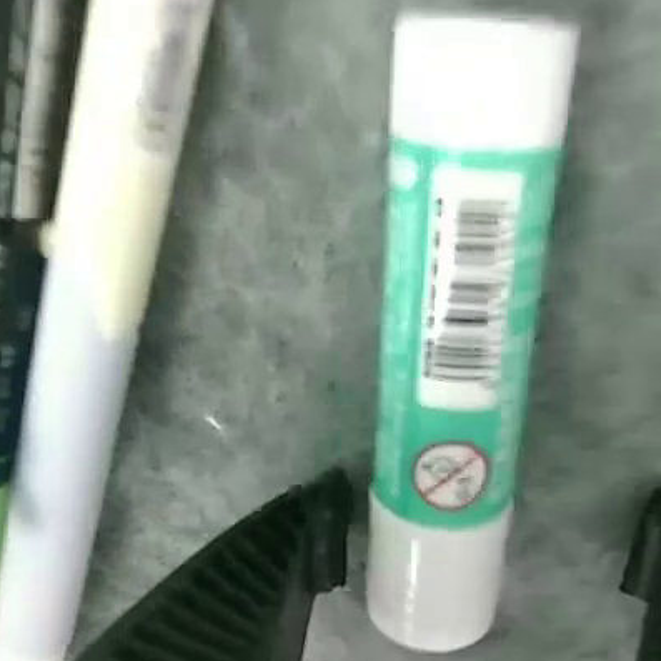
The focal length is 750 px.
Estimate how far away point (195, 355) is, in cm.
10.5
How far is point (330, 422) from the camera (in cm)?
10.9
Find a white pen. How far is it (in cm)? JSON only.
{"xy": [145, 35], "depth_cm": 8.1}
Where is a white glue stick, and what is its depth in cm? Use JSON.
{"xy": [482, 85], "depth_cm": 8.1}
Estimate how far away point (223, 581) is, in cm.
9.7
